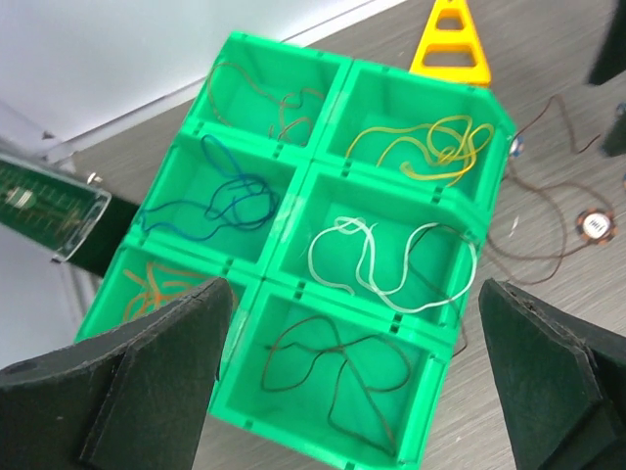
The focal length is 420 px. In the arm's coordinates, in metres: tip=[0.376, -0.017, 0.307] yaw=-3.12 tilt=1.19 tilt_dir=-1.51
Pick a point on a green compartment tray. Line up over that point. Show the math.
Green compartment tray: at (285, 382)
Where the gripper would land: (394, 345)
Gap right in the picture ≈ -0.110 m
Gap up in the picture ≈ -0.036 m
Picture right, in the arm's axes = (cos(yaw), sin(yaw)) = (cos(-3.12), sin(-3.12)) = (-1.000, -0.022)
Picture up, in the arm's axes = (-sin(yaw), cos(yaw)) = (0.022, -1.000)
Move = gap right * picture right + gap up * picture up = -0.110 * (-1.000, -0.022) + (-0.036) * (0.022, -1.000) = (0.109, 0.038) m
New position = tip + move = (0.376, -0.017) + (0.109, 0.038) = (0.485, 0.021) m
Distance to move = sqrt(0.109^2 + 0.038^2) = 0.115 m
Already lined up (within 0.02 m)? 0.115 >= 0.02, so no
